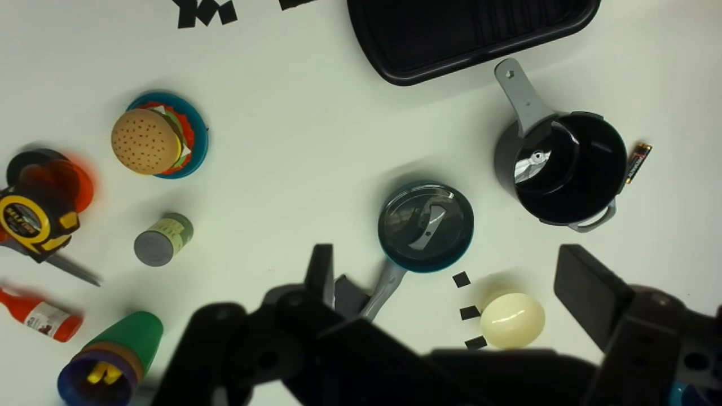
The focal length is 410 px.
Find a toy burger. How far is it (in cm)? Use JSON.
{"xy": [159, 137], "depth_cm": 42.1}
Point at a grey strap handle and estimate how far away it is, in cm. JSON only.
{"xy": [392, 274], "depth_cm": 51.5}
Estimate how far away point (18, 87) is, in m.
0.465
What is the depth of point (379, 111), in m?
0.476
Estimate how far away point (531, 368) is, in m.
0.091
